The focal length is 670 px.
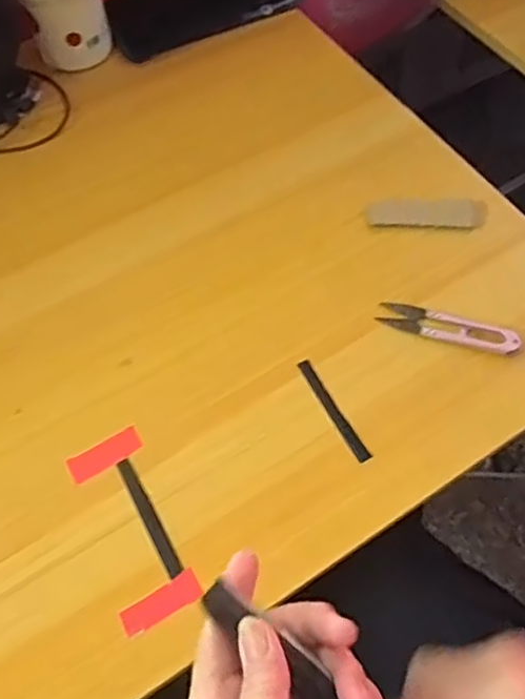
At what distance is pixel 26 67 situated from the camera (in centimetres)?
64.9

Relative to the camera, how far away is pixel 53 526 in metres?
0.443

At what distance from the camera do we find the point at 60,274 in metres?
0.533

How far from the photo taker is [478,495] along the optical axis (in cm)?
98.5

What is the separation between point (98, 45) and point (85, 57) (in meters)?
0.017

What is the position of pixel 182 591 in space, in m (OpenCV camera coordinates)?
(-0.048, 0.145, 0.415)

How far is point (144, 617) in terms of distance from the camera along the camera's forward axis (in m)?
0.411

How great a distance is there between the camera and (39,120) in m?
0.615

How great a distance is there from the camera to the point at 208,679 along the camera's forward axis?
0.307 m

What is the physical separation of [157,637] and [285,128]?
16.73 inches

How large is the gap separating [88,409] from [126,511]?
79 mm

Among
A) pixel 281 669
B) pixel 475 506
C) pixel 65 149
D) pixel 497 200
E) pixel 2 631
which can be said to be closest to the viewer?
pixel 281 669

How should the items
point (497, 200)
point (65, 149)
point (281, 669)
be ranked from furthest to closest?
point (65, 149) > point (497, 200) > point (281, 669)

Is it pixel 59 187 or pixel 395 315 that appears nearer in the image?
pixel 395 315

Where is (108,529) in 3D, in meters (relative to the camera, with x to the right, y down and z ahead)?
(-0.097, 0.114, 0.439)

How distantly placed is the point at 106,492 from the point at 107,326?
0.419ft

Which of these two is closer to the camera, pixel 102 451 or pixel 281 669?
pixel 281 669

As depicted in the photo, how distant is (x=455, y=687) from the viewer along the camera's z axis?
0.330 meters

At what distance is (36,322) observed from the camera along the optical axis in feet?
1.685

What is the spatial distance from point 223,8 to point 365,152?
0.278 meters

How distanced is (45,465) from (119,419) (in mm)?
55

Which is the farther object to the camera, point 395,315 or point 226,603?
point 395,315

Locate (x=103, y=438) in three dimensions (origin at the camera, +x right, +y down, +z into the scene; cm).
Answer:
(-10.7, 6.0, 46.4)
